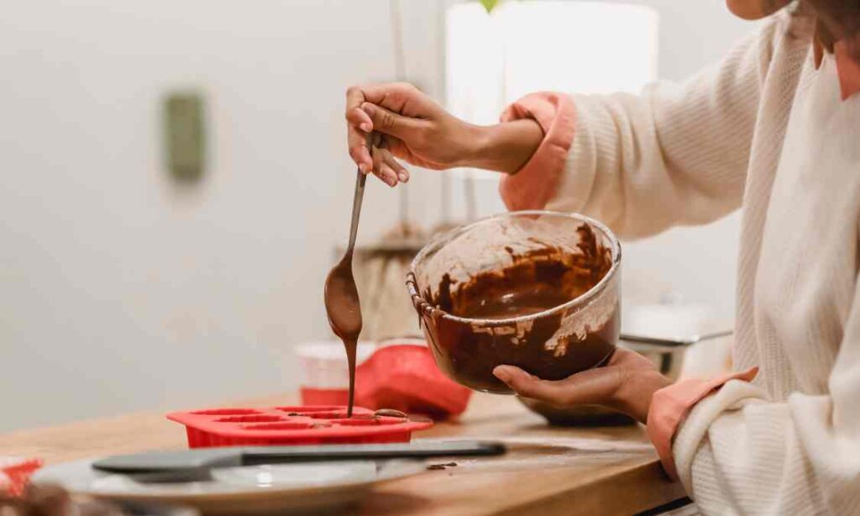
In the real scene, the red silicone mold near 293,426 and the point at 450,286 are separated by 1.1 ft, point to point.
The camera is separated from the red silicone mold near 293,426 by 4.2 ft.
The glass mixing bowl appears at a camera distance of 5.2 ft.
